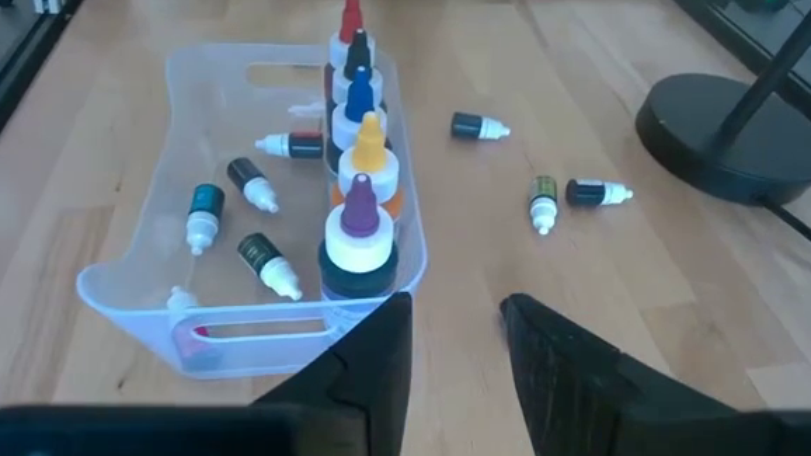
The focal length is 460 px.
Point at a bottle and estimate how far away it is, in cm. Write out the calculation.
Position in the image: (208, 197)
Endpoints: (196, 254), (211, 183)
Size in the image = sqrt((211 - 196)^2 + (254 - 183)^2) = 73 px
Actual size ≈ 4.6 cm
Depth = focal length * actual size / size in the image = 460 * 4.6 / 73 = 29.0 cm
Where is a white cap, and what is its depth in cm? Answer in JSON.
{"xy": [277, 272], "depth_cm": 25.6}
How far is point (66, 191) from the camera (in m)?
0.30
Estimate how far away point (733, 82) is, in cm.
43.1
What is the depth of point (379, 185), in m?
0.20
